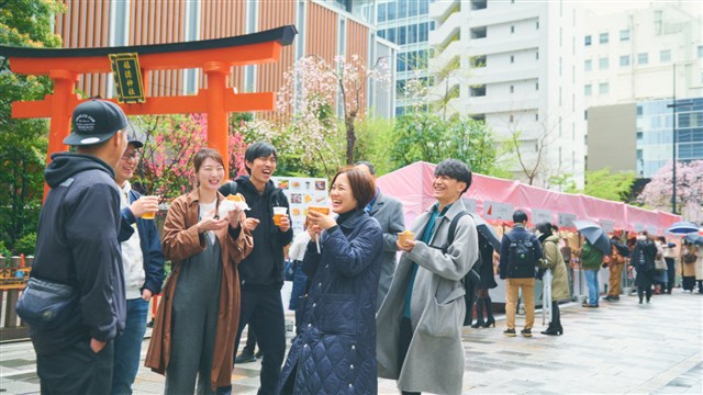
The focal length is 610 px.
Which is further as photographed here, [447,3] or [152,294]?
[447,3]

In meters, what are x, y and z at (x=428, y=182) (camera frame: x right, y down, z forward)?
(1.35, -0.26, 10.66)

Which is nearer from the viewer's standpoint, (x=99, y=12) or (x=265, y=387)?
(x=265, y=387)

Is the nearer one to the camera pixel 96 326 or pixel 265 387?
pixel 96 326

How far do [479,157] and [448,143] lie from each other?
1462 mm

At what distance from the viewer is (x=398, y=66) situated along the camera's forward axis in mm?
67812

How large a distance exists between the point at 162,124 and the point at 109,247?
1658cm

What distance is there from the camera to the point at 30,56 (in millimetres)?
12602

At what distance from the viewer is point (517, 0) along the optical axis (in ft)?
168

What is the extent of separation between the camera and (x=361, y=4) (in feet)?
145

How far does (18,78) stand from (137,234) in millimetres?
12409

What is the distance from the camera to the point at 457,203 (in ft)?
14.2

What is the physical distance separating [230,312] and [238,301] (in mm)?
100

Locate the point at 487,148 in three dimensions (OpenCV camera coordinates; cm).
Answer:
(479, -173, 2166)

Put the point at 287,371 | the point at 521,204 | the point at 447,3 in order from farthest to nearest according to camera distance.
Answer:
the point at 447,3
the point at 521,204
the point at 287,371

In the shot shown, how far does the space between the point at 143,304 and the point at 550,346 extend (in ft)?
23.0

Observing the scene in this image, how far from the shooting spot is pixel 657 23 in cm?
6775

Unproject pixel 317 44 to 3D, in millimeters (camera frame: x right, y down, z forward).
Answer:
(-2127, -9727, 38906)

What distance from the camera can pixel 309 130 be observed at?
2488 cm

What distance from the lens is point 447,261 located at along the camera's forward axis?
392 centimetres

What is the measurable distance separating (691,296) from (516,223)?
13.4 meters

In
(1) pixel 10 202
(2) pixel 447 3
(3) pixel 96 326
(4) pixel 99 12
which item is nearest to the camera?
(3) pixel 96 326

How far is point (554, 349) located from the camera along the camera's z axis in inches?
352
